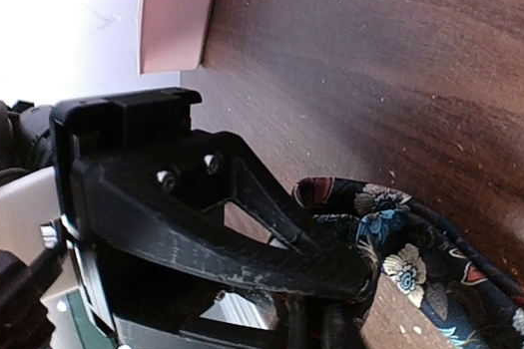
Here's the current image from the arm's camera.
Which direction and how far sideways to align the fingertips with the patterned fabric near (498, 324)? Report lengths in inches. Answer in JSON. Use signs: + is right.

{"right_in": 2.0}

